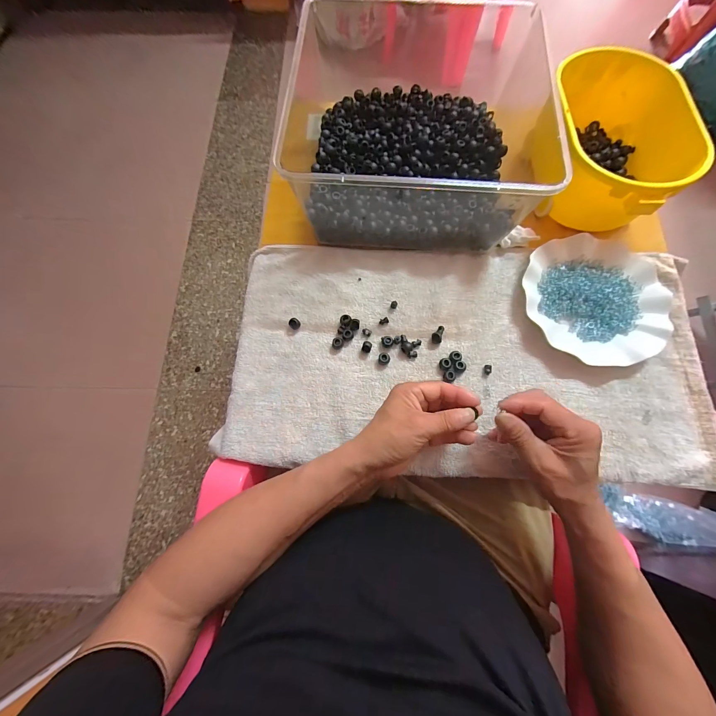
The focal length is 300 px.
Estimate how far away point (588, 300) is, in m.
0.389
